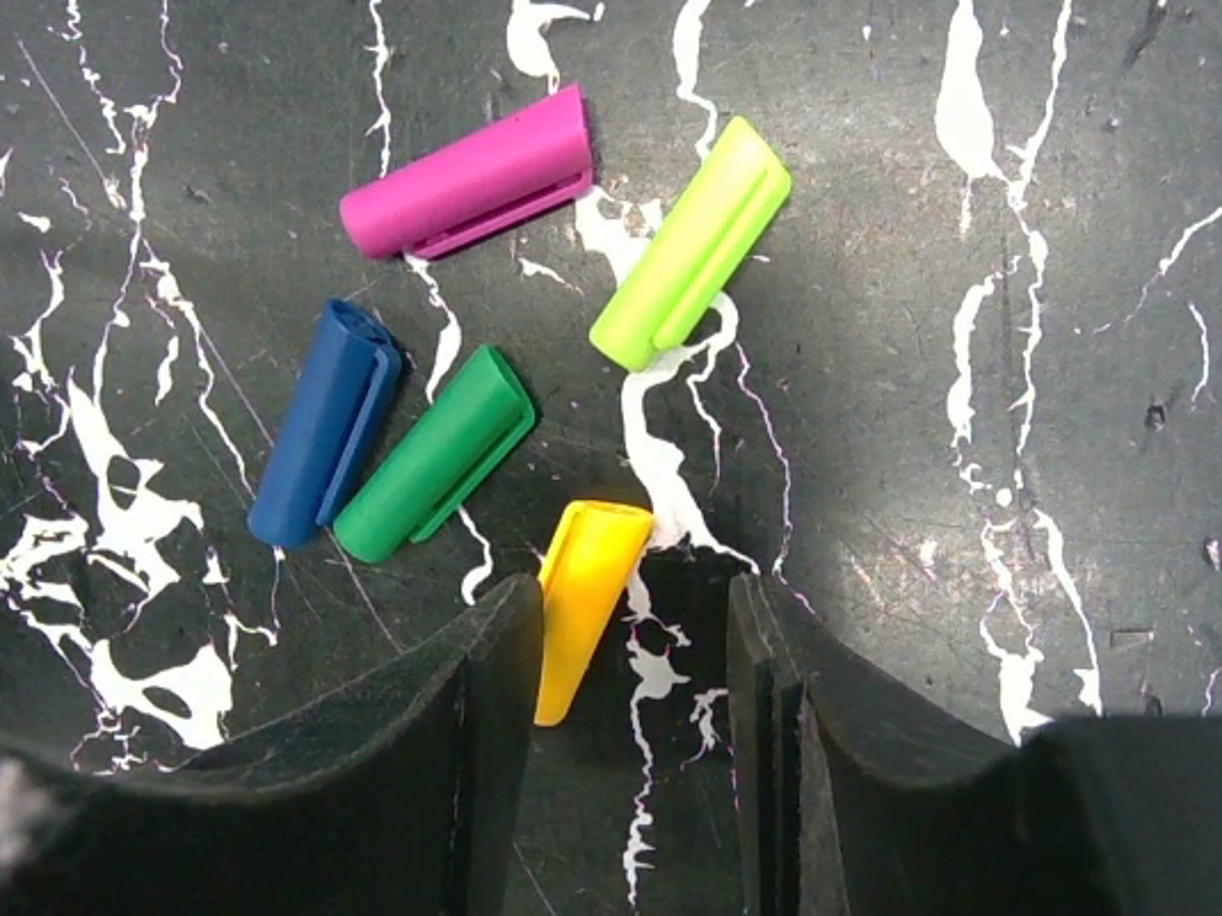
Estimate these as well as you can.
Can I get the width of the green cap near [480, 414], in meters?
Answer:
approx. 0.014 m
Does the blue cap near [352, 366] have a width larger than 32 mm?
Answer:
no
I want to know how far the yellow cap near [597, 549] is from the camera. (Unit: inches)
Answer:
approx. 5.8 in
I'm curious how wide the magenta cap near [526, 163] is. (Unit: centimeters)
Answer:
approx. 1.4 cm
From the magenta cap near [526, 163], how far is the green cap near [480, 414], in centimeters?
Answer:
approx. 3.9 cm
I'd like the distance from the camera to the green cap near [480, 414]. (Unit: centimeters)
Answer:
approx. 14.4 cm
